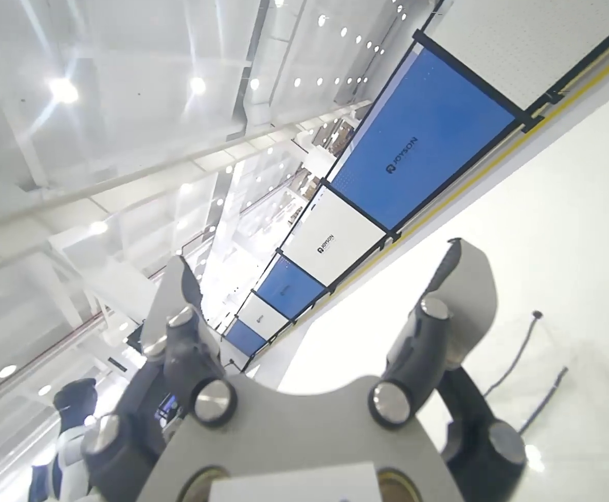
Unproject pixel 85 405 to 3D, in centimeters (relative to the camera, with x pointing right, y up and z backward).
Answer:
(-101.8, -72.1, -120.9)

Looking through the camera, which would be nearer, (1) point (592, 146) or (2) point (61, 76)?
(1) point (592, 146)

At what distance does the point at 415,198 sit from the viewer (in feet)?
6.371

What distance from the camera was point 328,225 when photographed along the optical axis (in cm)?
236.2

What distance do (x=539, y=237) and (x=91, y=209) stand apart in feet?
14.878

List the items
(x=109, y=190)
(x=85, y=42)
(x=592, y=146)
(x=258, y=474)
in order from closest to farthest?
(x=258, y=474), (x=592, y=146), (x=85, y=42), (x=109, y=190)

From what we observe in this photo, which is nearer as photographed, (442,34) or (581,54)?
(581,54)

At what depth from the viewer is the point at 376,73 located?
5.486 metres

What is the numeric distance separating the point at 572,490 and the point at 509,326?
125 millimetres

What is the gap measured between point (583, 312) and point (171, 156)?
5040 millimetres

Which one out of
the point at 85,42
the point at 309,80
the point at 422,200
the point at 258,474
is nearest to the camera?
the point at 258,474

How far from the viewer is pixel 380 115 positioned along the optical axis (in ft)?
5.630

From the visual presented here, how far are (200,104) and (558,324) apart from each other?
4753 millimetres

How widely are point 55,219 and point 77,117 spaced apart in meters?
1.316

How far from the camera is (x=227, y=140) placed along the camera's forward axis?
4864 mm

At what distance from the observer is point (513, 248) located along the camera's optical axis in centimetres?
27.2

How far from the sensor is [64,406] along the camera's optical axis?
1198 mm

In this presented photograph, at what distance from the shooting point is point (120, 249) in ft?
13.989

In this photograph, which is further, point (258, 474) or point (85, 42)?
point (85, 42)

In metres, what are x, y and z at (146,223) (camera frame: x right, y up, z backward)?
(-2.763, 0.507, -4.288)

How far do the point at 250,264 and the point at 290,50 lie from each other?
4564mm

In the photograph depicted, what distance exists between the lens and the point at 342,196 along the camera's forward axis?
2.161 metres

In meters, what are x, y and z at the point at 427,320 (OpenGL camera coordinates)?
(0.038, -0.021, -0.069)
